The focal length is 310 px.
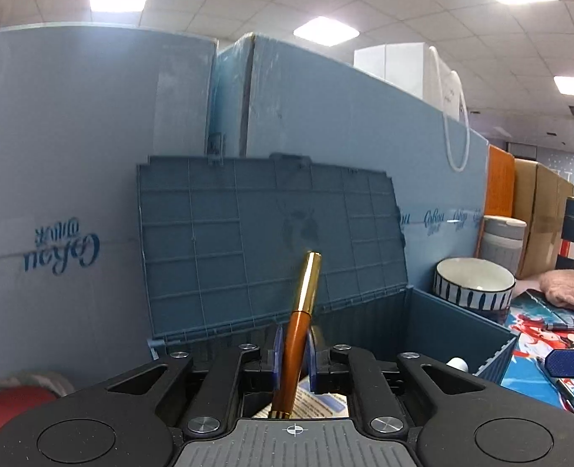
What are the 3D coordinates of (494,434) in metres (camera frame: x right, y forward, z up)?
(0.044, 0.045, -0.042)

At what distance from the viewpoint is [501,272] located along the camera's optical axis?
33.3 cm

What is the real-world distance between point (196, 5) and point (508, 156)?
3283 mm

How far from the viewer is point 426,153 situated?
0.313 metres

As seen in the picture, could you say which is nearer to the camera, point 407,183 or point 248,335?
point 248,335

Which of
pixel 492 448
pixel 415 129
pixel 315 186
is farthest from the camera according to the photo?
pixel 415 129

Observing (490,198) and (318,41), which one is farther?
(318,41)

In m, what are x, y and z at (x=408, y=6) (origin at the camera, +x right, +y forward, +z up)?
(1.115, 2.229, 2.183)

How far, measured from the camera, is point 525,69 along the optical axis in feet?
8.645

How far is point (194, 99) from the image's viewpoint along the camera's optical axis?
0.186 m

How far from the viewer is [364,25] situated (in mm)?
2849

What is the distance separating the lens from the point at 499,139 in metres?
5.316

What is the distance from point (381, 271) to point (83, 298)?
0.707 feet

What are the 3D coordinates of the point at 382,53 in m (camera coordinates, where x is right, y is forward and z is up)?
(0.123, 0.351, 0.240)

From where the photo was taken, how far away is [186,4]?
2.471 m

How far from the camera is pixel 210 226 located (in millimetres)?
171

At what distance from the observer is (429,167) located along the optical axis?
322 mm

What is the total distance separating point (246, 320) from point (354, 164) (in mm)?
151

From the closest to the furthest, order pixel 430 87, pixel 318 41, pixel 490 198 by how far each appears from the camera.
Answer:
pixel 430 87, pixel 490 198, pixel 318 41

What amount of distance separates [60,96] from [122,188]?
0.072 metres

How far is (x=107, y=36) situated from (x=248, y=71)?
3.78 inches

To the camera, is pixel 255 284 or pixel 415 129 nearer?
pixel 255 284

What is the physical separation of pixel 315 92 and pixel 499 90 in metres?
5.214
